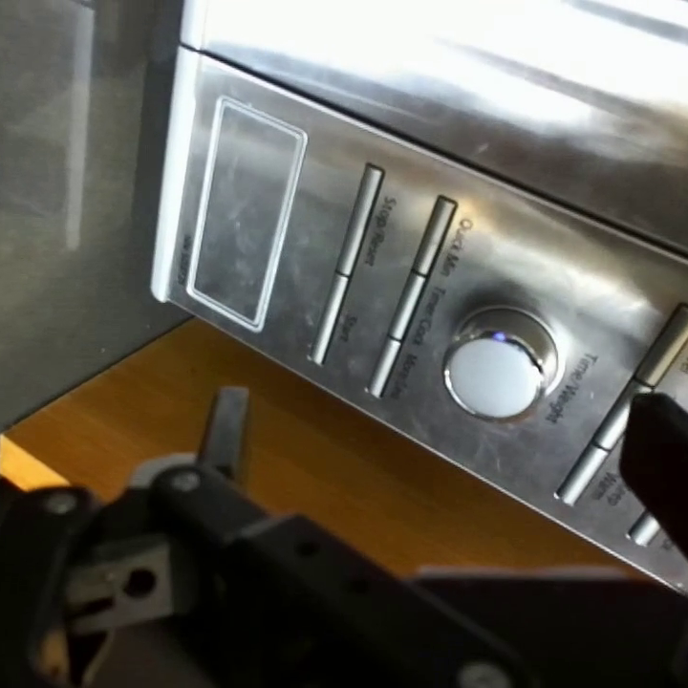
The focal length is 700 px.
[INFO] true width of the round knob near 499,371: 3 cm
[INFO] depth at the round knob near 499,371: 18 cm
